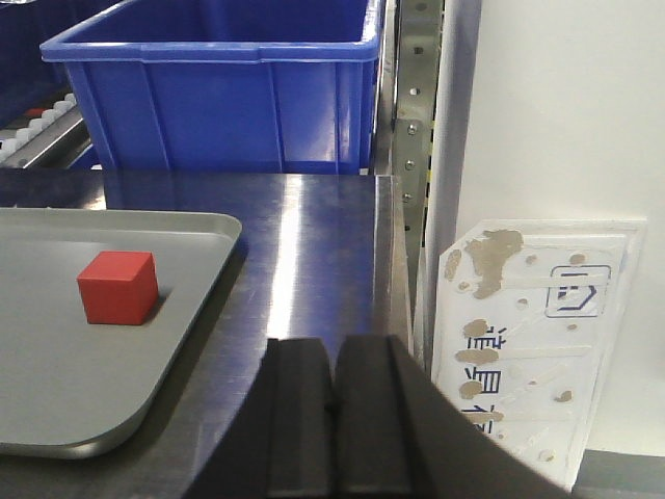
Operator: how far is it the spot at pixel column 298, row 390 to the white placard at column 530, row 333
Report lengths in inches. Roughly is fine. Return JSON.
Robot: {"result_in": 33}
Operator: Give the range difference of the tray at column 198, row 222 relative to the red block at column 117, row 288. Report lengths in inches. Roughly is fine. Return JSON.
Robot: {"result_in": 5}
Operator: Is the white placard at column 530, row 333 less than 70 inches from the camera? Return JSON.
Robot: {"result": true}
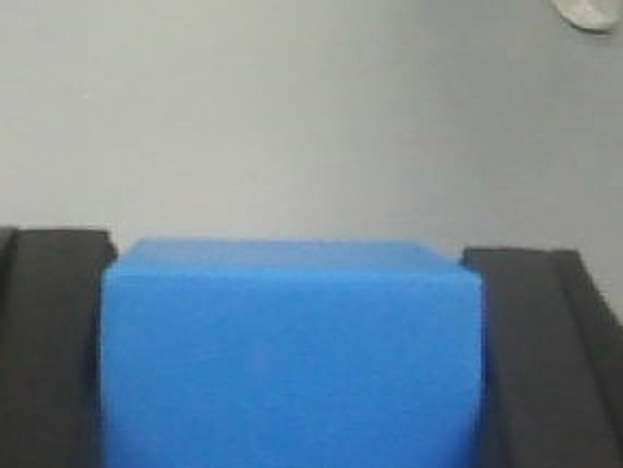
Operator: how far is it the matte blue block at column 289, row 449 to the spot at pixel column 549, row 75
Report lengths in inches. Roughly is fine. Return JSON.
Robot: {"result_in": 57}
Operator: Is the spot at pixel column 210, row 333 less than 2.2 inches from the camera? Return JSON.
Robot: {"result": false}
